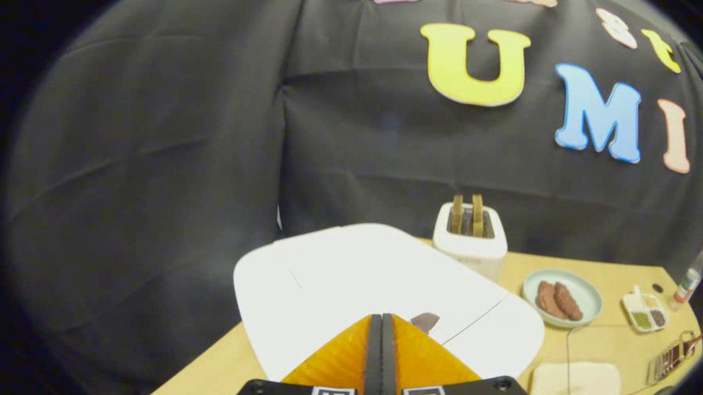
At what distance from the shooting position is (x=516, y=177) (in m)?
0.58

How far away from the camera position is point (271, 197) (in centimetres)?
94.3

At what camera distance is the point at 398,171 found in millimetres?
735

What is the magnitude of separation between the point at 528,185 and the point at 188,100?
1008 mm

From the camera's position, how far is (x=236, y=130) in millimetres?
755

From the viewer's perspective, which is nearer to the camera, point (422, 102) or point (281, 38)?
point (422, 102)

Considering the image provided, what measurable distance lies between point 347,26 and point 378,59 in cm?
22.4

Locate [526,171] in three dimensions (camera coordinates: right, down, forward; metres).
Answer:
(0.474, -0.087, 0.567)

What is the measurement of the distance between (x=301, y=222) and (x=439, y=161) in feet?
1.81

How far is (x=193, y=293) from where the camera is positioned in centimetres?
66.9

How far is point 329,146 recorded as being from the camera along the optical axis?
81.6 cm

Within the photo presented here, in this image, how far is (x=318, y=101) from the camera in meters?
0.80

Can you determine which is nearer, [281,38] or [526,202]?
[526,202]

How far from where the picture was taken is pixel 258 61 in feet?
2.44

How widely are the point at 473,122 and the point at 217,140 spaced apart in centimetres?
76.3

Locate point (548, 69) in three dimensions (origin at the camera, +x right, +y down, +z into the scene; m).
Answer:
(0.535, -0.426, 0.456)

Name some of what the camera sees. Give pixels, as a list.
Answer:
- white cooker [376,289]

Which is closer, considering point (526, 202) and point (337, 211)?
point (526, 202)
